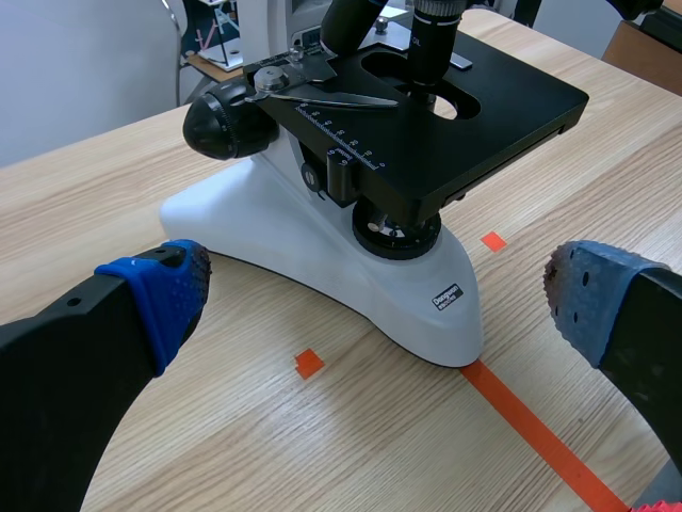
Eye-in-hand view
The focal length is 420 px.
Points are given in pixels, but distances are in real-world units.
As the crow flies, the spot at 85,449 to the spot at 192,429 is 24 cm.
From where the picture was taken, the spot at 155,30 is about 130 cm away.
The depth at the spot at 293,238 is 33 cm.
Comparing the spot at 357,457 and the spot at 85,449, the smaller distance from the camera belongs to the spot at 85,449.
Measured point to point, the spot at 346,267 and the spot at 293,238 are 5 cm apart.
